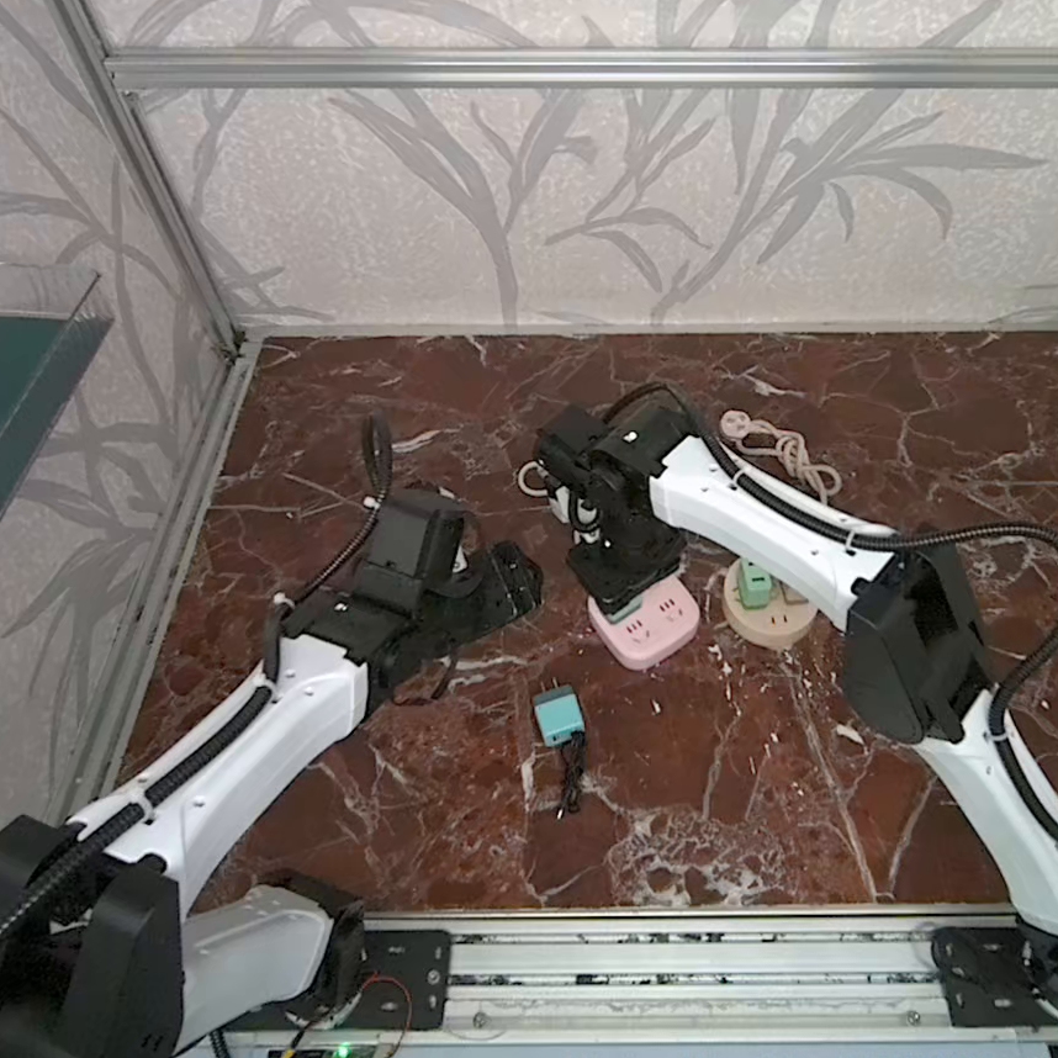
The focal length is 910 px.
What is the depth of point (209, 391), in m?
1.246
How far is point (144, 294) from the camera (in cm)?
109.0
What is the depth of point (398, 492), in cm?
69.1
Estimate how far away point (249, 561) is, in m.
1.016
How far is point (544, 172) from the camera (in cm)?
109.5
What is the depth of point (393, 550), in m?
0.660
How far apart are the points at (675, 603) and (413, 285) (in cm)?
57.2
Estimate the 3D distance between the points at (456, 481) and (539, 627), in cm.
22.4
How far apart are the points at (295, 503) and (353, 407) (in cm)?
15.5
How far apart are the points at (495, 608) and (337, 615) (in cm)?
17.5
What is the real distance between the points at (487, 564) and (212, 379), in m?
0.689
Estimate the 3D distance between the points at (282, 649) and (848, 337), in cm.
90.2
